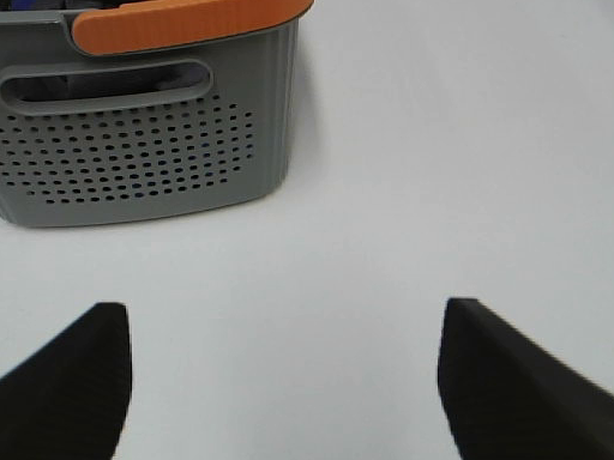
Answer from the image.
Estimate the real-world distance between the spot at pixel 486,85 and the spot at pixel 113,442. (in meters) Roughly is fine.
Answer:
That's roughly 0.54 meters.
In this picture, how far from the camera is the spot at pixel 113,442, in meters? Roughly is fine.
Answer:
It's about 0.11 meters away.
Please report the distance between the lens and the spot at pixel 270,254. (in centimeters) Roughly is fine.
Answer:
Approximately 44 centimeters.
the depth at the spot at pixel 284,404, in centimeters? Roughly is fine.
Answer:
Depth: 37 centimeters.
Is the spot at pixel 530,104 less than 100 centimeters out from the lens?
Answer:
Yes.
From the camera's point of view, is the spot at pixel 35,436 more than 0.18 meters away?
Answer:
No.
